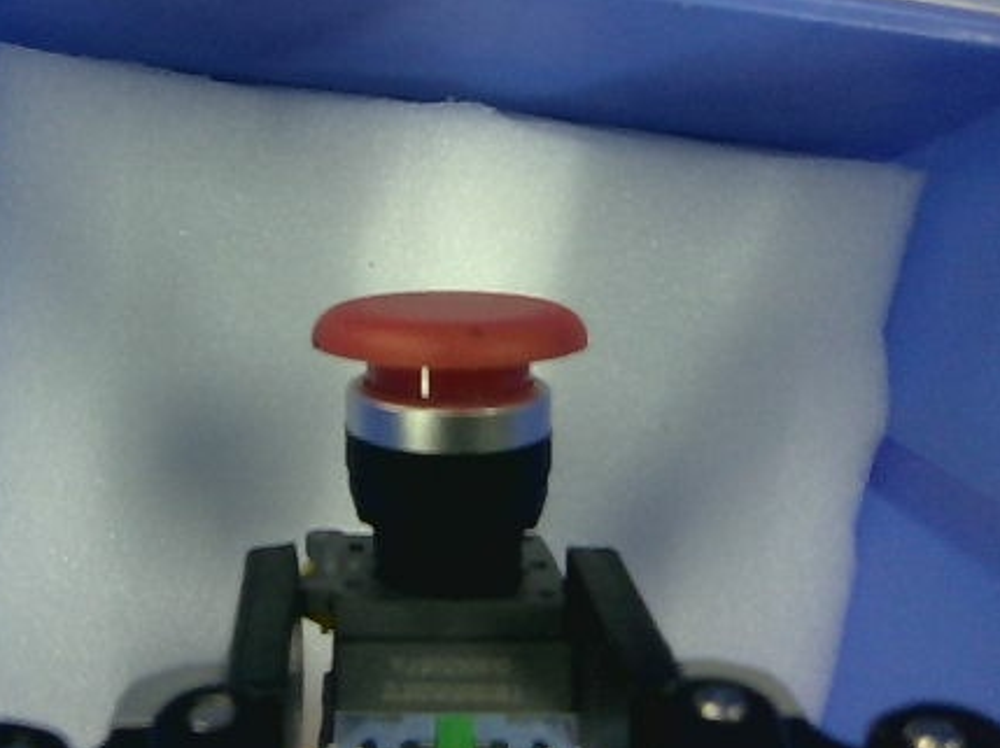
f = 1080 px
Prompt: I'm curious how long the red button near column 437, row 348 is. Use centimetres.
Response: It comes to about 3.8 centimetres.

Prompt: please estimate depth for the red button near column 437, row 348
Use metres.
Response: About 0.147 metres from the camera.

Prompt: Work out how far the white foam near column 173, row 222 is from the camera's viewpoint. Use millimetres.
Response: Maybe 192 millimetres.

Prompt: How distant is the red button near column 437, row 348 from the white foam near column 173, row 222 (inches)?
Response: The distance is about 2.5 inches.

